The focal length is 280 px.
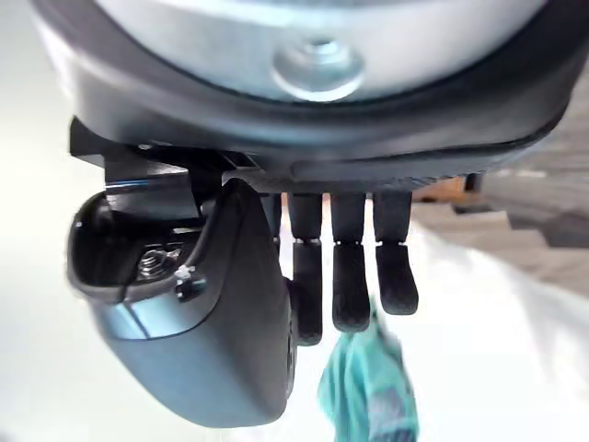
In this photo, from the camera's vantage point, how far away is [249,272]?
0.211 feet

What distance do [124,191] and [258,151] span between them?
0.094ft

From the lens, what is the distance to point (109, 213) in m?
0.061

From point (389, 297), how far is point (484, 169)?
7.2 cm

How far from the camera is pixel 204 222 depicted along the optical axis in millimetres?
62

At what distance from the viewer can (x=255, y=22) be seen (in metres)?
0.044

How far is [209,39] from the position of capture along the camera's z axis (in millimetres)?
43

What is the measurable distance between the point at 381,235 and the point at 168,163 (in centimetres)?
10.8

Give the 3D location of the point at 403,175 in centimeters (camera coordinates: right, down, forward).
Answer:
(2.7, -1.3, 7.2)

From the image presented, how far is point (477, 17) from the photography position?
0.144ft

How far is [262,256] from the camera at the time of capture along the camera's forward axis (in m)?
0.070

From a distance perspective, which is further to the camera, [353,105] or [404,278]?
[404,278]

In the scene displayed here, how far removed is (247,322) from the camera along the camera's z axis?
0.062m

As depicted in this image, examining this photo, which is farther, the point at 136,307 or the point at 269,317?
the point at 269,317

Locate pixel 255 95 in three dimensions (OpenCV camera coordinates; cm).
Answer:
(-0.8, -2.4, 5.2)

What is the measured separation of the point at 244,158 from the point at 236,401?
5.8 cm
